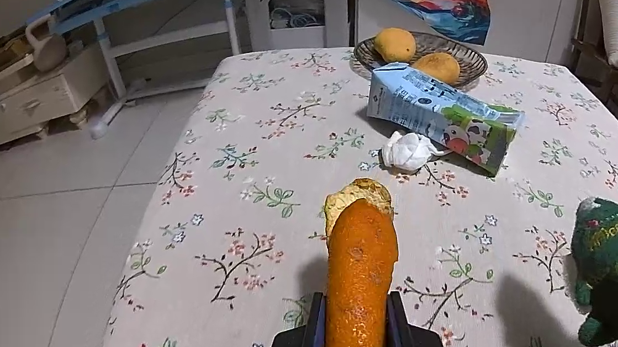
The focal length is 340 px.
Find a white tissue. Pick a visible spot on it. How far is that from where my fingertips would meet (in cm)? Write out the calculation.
Where the fingertips would meet: pixel (351, 305), depth ≈ 13.1 cm
White tissue: pixel (407, 151), depth ≈ 23.3 cm
Ahead = object depth − fingertip depth = 23.3 − 13.1 = 10.2 cm
Right of the fingertips ≈ 3.9 cm
Down from the fingertips ≈ -8.1 cm
Distance = √(ahead² + right² + down²) = √(10.2² + 3.9² + (-8.1)²) = 13.6 cm
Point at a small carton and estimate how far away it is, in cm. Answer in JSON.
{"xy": [410, 99], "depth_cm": 24.3}
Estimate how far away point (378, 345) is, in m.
0.098
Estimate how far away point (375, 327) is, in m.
0.100
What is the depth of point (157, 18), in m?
1.055
